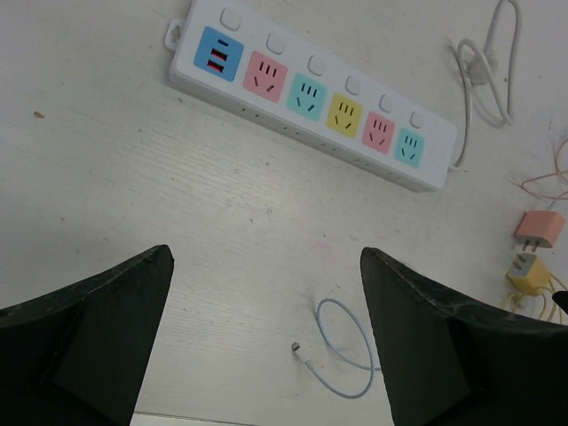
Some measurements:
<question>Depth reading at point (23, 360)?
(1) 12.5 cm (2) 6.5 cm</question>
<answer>(2)</answer>
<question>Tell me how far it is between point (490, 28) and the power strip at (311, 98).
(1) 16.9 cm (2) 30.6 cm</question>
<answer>(2)</answer>
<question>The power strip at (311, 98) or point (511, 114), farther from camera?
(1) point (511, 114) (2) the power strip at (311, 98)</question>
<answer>(1)</answer>
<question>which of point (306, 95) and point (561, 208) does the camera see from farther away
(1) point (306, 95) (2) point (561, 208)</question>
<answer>(2)</answer>
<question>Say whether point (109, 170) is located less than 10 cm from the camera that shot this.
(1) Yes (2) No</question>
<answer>(2)</answer>
